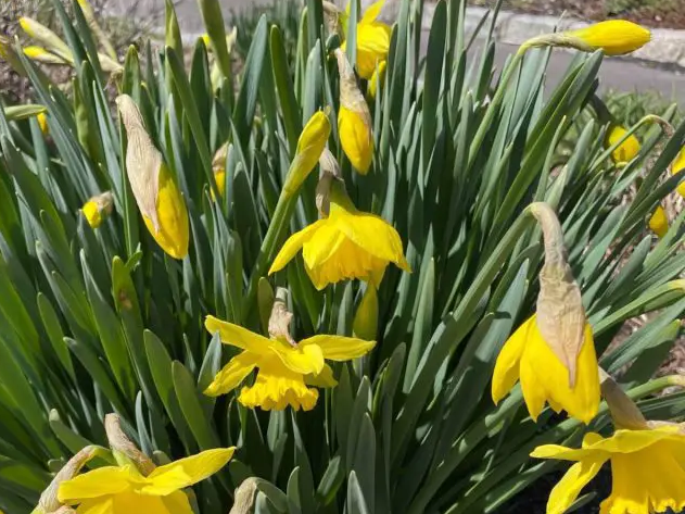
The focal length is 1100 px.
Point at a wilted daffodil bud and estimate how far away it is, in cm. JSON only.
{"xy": [552, 340], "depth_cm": 45.4}
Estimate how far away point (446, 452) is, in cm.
66.3
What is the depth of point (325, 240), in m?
0.549
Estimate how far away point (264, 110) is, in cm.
75.8
